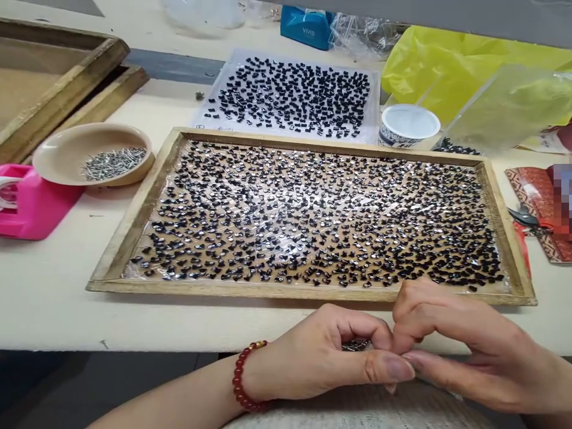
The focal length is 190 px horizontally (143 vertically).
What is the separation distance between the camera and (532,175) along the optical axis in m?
0.233

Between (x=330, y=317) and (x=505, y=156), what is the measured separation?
45.5 cm

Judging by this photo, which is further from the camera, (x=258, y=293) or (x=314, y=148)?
(x=314, y=148)

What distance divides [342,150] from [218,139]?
18.1cm

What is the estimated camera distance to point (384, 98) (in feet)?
1.076

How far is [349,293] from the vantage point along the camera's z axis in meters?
0.192

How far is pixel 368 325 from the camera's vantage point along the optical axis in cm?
14.1

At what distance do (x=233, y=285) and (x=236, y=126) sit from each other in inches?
11.88

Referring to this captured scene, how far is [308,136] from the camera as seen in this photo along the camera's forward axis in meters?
0.298

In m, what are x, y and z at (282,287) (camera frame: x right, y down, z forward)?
(-0.001, 0.102, 0.203)

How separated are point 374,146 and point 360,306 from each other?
283 mm

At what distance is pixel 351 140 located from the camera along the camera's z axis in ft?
0.951

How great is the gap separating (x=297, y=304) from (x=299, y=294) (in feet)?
0.052

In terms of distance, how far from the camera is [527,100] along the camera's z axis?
18.2 cm

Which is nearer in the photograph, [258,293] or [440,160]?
[258,293]

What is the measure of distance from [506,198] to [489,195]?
53 mm

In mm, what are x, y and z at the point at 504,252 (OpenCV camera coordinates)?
(291, 68, 201)

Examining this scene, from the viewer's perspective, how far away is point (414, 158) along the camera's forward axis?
0.852 feet

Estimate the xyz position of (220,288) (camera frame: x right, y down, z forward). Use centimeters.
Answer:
(-6.3, 10.0, 21.0)

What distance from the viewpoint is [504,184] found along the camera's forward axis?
9.80 inches
